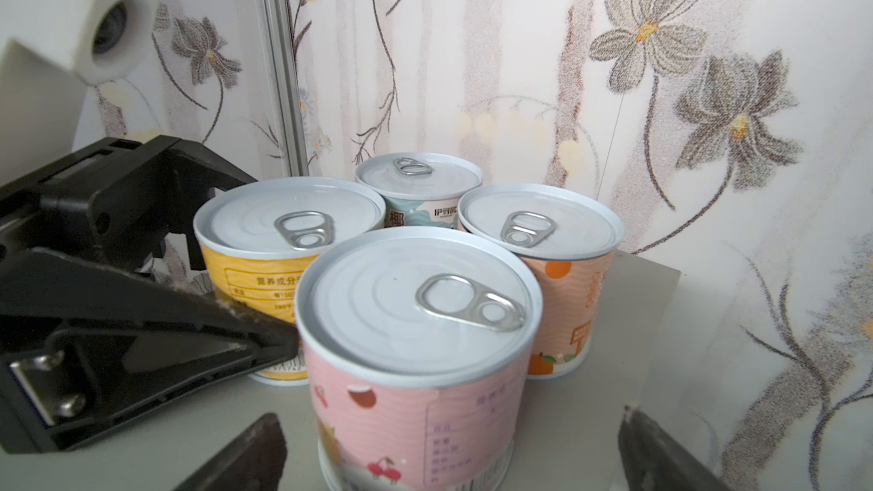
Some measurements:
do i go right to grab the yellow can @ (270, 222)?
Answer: No.
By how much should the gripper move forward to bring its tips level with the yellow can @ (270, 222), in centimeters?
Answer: Around 7 cm forward.
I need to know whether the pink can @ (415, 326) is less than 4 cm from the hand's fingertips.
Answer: Yes.
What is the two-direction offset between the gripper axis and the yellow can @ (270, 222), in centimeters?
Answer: It's 7 cm left and 3 cm up in the gripper's frame.
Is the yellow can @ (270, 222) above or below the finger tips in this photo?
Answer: In the photo, the yellow can @ (270, 222) is above the finger tips.
